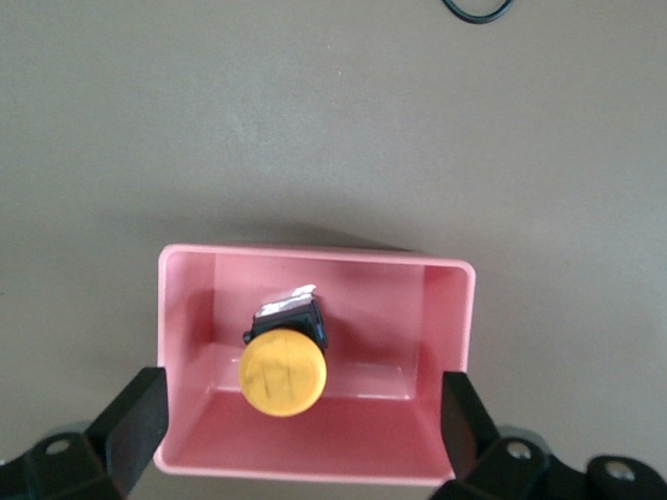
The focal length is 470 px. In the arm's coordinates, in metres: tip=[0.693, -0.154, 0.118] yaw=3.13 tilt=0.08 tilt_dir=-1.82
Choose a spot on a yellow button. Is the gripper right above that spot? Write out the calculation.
Yellow button: pixel (281, 364)
Where the gripper would land: (312, 343)
Offset right in the picture ≈ -0.013 m
Offset up in the picture ≈ -0.008 m
Picture right, in the arm's axes = (cos(yaw), sin(yaw)) = (cos(3.13), sin(3.13)) = (-1.000, 0.012)
Picture up, in the arm's axes = (-sin(yaw), cos(yaw)) = (-0.012, -1.000)
Move = offset right · picture right + offset up · picture up = -0.013 · (-1.000, 0.012) + (-0.008) · (-0.012, -1.000) = (0.013, 0.008) m
New position = tip + move = (0.693, -0.154) + (0.013, 0.008) = (0.706, -0.146) m
Length of the move = √(0.013² + 0.008²) = 0.015 m
Lined up (within 0.02 m)? 0.015 < 0.02, so yes
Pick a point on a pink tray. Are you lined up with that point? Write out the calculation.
Pink tray: pixel (397, 307)
Where the gripper would land: (312, 343)
Offset right in the picture ≈ 0.049 m
Offset up in the picture ≈ -0.003 m
Picture right, in the arm's axes = (cos(yaw), sin(yaw)) = (cos(3.13), sin(3.13)) = (-1.000, 0.012)
Picture up, in the arm's axes = (-sin(yaw), cos(yaw)) = (-0.012, -1.000)
Move = offset right · picture right + offset up · picture up = 0.049 · (-1.000, 0.012) + (-0.003) · (-0.012, -1.000) = (-0.049, 0.004) m
New position = tip + move = (0.693, -0.154) + (-0.049, 0.004) = (0.644, -0.150) m
Length of the move = √((-0.049)² + 0.004²) = 0.049 m
Lined up (within 0.02 m)? 0.049 ≥ 0.02, so no
